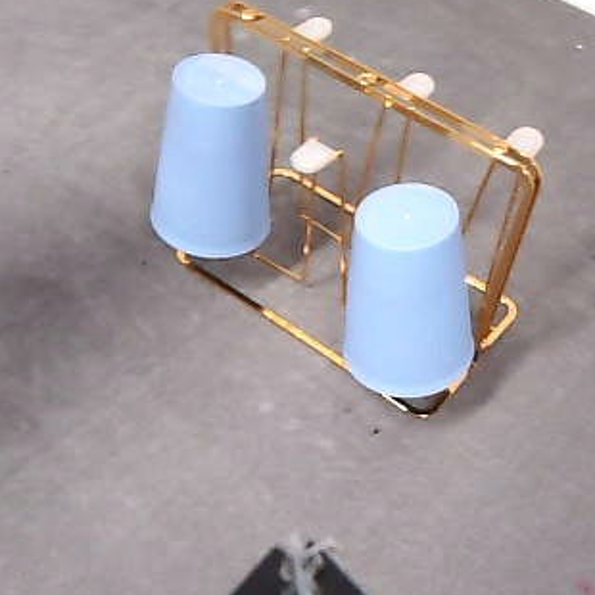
(1) Depth estimate for the ribbed blue plastic cup at <210, 187>, please. In inches, please. Roughly is fine. Return JSON.
Solution: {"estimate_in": 20}
(2) narrower than 4 inches, the ribbed blue plastic cup at <210, 187>? Return JSON.
Solution: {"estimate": true}
(3) How long is the ribbed blue plastic cup at <210, 187>, as best you can tell in inches? Roughly is fine. Return JSON.
Solution: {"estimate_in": 5}
